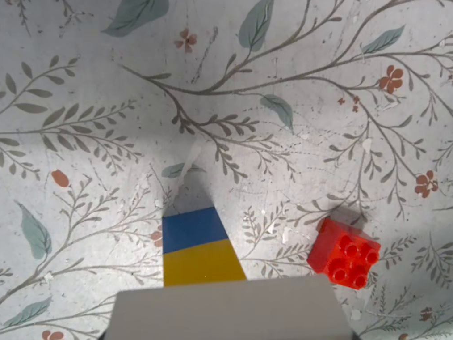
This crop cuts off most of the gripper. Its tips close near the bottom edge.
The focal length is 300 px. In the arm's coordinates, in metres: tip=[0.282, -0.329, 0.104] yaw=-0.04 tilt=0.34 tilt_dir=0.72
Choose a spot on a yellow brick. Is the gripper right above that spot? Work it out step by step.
Yellow brick: at (201, 264)
Going straight down, the gripper lands at: (225, 338)
Error right in the image ≈ -0.001 m
Error up in the image ≈ 0.003 m
Image right, in the arm's axes = (cos(yaw), sin(yaw)) = (cos(-0.04), sin(-0.04)) = (0.999, -0.040)
Image up, in the arm's axes = (-sin(yaw), cos(yaw)) = (0.040, 0.999)
Move = error right × image right + error up × image up = -0.001 × (0.999, -0.040) + 0.003 × (0.040, 0.999) = (-0.001, 0.003) m
Target = tip + move = (0.282, -0.329) + (-0.001, 0.003) = (0.281, -0.326) m
Length of the move = √((-0.001)² + 0.003²) = 0.003 m
Lined up (within 0.02 m)? 0.003 < 0.02, so yes
